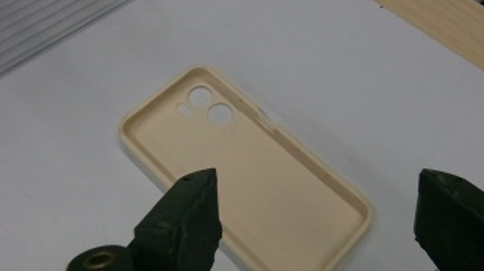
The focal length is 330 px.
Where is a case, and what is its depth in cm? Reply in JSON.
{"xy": [247, 178], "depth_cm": 22.2}
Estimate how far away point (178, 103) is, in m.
0.241
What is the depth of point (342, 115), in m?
0.245
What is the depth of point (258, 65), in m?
0.257
